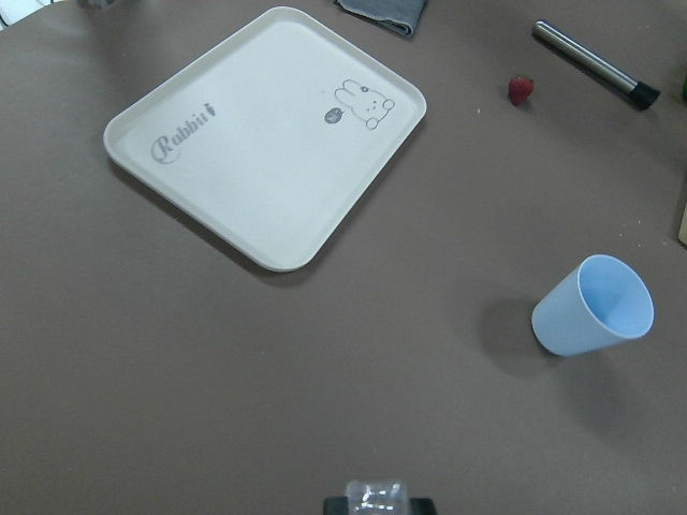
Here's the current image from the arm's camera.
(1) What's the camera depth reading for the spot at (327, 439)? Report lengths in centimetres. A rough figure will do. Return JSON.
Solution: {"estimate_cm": 38}
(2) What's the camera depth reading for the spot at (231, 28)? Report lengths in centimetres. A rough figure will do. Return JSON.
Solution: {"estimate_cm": 57}
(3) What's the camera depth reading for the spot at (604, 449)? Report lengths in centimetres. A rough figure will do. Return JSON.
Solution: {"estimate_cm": 45}
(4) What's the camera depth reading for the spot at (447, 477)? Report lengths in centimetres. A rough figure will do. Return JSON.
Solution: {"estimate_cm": 39}
